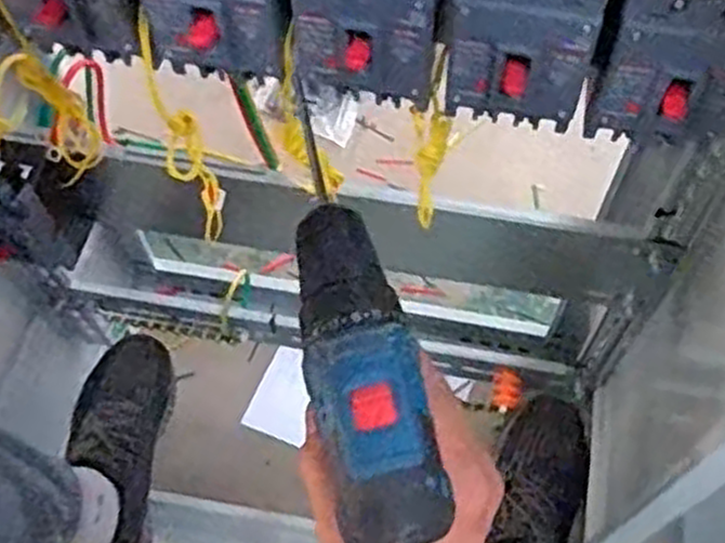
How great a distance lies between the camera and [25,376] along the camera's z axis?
1058 millimetres

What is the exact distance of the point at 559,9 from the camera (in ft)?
1.28

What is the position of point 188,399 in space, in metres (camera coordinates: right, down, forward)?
(-0.254, 0.187, 1.275)

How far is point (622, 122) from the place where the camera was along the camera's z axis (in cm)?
45.3

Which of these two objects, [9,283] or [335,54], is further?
[9,283]

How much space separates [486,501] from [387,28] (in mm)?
234

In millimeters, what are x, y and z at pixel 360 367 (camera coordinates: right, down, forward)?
(0, 39, 347)

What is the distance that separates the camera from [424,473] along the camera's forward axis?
326mm

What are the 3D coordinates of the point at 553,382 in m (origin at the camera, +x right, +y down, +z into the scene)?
(0.225, 0.128, 0.969)

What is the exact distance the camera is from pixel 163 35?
1.551ft

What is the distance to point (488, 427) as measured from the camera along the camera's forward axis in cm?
95.1

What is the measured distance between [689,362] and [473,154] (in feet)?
2.08

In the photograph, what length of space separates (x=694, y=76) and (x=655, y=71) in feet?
0.07

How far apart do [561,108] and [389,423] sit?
0.22m

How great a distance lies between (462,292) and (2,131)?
30.12 inches

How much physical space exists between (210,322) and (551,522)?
460mm

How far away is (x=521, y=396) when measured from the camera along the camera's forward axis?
3.178ft

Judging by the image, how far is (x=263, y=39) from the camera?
0.45 m

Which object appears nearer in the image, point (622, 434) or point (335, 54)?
point (335, 54)

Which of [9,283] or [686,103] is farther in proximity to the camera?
[9,283]

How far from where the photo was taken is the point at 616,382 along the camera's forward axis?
937 millimetres
